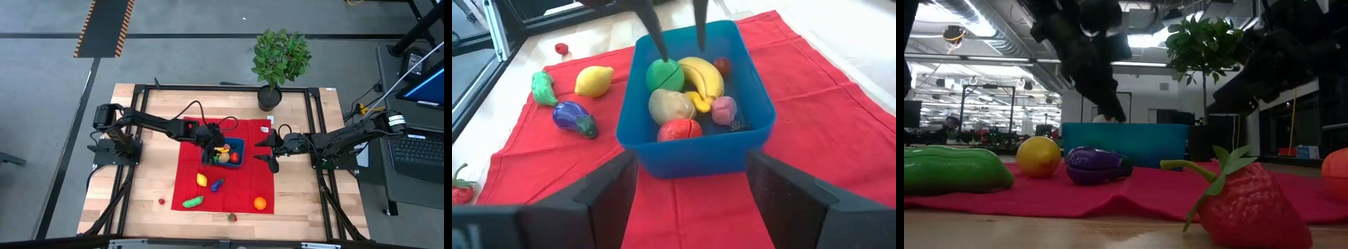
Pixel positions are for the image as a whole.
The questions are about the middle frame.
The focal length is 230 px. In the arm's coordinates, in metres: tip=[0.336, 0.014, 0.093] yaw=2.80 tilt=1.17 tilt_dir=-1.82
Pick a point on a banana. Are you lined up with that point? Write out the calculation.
Banana: pixel (705, 76)
Where the gripper would land, going straight down: (714, 234)
Offset right in the picture: about 0.013 m (measured parallel to the ground, though from here the point appears left of the landing spot)
Offset up in the picture: about 0.168 m
Picture right, in the arm's axes = (cos(yaw), sin(yaw)) = (cos(2.80), sin(2.80)) = (-0.942, 0.335)
Picture up, in the arm's axes = (-sin(yaw), cos(yaw)) = (-0.335, -0.942)
Move = offset right * picture right + offset up * picture up = 0.013 * (-0.942, 0.335) + 0.168 * (-0.335, -0.942) = (-0.069, -0.154) m
Target = tip + move = (0.336, 0.014) + (-0.069, -0.154) = (0.267, -0.140) m
Length of the move = sqrt((-0.069)^2 + (-0.154)^2) = 0.169 m
Lined up (within 0.02 m)? 0.169 >= 0.02, so no
